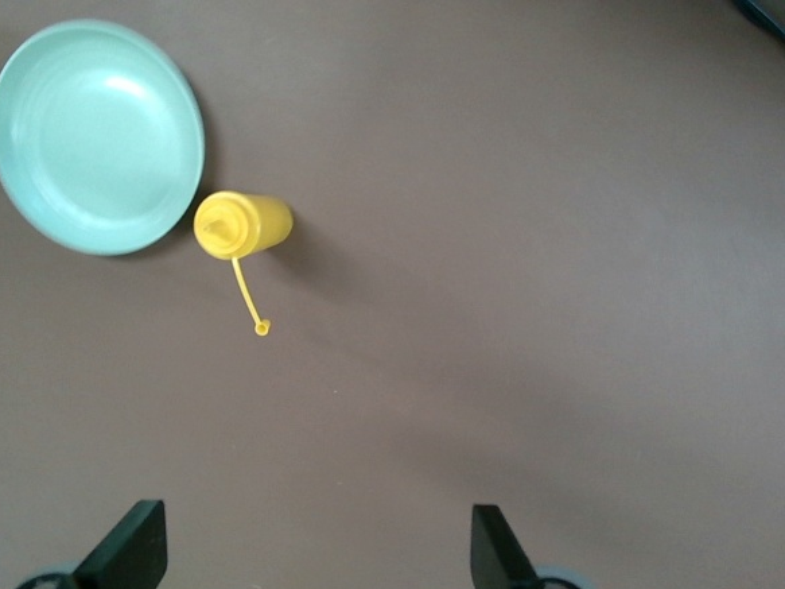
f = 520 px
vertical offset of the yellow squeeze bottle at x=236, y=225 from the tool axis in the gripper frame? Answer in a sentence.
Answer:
The gripper's vertical error to the yellow squeeze bottle at x=236, y=225, expressed in its own frame, is 10.5 cm up.
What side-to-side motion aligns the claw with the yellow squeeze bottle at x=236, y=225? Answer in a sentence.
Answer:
The arm's lateral step to align the jaws with the yellow squeeze bottle at x=236, y=225 is 7.1 cm left.
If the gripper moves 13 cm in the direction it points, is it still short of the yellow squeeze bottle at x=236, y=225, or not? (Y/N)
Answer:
Y.
